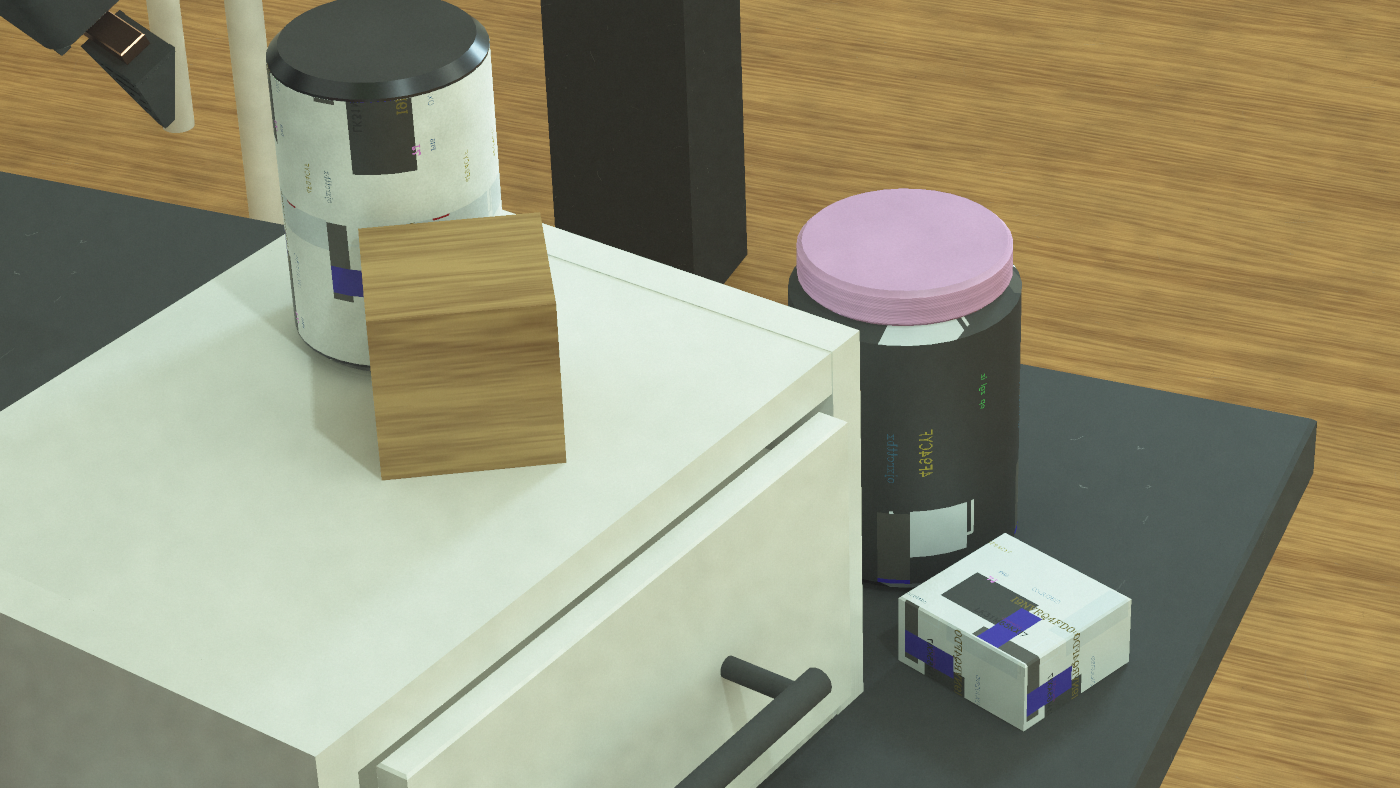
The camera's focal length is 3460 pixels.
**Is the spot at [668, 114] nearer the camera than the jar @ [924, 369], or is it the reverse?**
the jar @ [924, 369]

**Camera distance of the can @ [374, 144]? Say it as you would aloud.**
one hundred twelve centimetres

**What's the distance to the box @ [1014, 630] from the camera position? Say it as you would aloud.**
one hundred twenty-five centimetres

